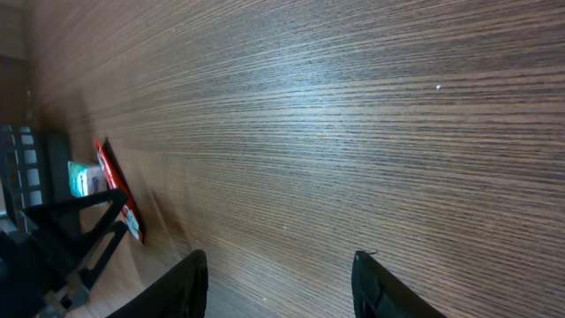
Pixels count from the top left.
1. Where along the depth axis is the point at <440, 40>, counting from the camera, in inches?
The camera is 5 inches from the point at <440, 40>.
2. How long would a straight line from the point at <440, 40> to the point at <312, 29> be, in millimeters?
Straight line: 66 millimeters.
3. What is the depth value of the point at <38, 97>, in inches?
Close to 24 inches.
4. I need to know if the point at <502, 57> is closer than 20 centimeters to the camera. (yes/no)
yes
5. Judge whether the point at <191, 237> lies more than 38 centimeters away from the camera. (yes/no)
no
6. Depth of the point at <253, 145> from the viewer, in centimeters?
The camera is 19 centimeters from the point at <253, 145>.
